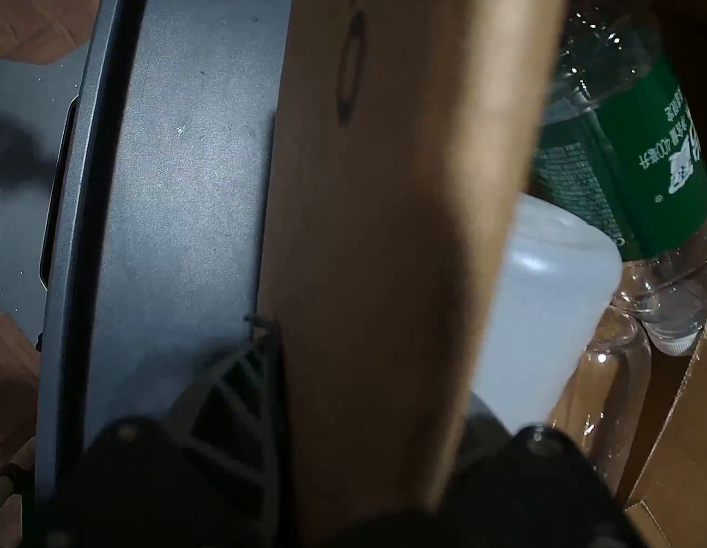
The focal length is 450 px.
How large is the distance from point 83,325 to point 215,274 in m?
0.092

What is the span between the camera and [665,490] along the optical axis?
0.618 ft

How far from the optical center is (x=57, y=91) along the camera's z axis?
89.0 cm

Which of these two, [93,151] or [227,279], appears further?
[227,279]

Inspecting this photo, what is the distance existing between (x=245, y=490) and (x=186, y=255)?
0.266 metres

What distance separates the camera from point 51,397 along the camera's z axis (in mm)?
241

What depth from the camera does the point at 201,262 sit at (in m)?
0.313

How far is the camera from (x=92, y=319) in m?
0.283

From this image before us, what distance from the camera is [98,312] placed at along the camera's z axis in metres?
0.286

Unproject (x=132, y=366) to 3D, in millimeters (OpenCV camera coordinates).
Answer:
(-149, 65, 298)

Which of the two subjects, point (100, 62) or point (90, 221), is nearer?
point (100, 62)

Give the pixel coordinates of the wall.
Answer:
[390,151]

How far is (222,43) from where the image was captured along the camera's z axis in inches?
12.03

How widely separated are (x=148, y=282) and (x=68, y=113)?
2.810ft

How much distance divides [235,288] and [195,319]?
0.035 meters

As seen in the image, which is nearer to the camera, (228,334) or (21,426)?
(228,334)

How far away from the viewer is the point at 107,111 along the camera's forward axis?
0.844ft

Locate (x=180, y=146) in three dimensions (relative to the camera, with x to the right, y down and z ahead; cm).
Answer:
(-12.2, -8.8, 30.0)
